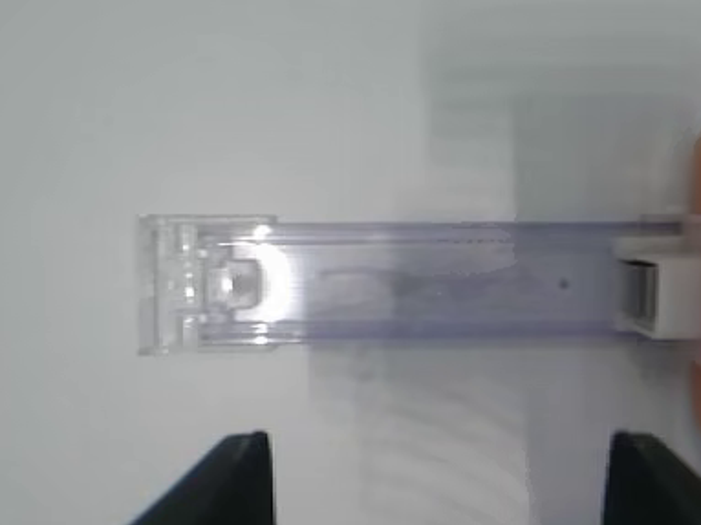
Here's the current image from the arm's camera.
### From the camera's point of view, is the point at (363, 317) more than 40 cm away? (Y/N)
N

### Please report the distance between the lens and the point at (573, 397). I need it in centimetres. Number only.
25.5

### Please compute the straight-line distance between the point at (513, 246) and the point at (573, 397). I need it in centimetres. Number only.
4.8

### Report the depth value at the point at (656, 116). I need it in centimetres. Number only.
24.5

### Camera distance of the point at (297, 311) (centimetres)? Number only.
25.8

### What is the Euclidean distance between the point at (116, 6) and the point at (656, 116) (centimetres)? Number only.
15.2

